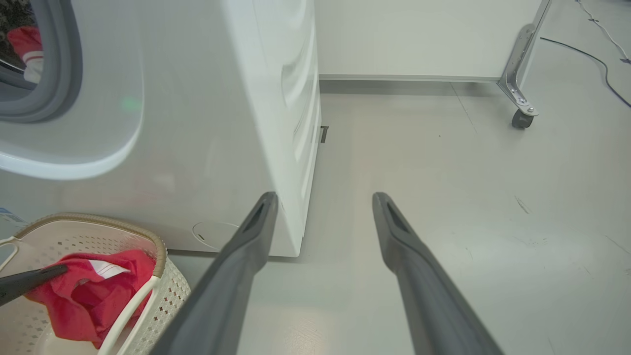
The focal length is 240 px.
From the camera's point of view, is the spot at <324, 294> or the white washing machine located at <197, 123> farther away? the spot at <324, 294>
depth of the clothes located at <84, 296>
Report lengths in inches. roughly 13.1 inches
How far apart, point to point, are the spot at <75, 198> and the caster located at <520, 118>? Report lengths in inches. roughly 40.4 inches
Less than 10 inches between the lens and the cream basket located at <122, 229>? no
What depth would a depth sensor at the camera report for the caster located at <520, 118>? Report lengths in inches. roughly 26.1 inches
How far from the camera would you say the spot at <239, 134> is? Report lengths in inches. roughly 9.7 inches
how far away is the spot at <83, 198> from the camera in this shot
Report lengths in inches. roughly 13.9 inches
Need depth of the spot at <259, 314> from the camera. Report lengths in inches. roughly 15.8 inches
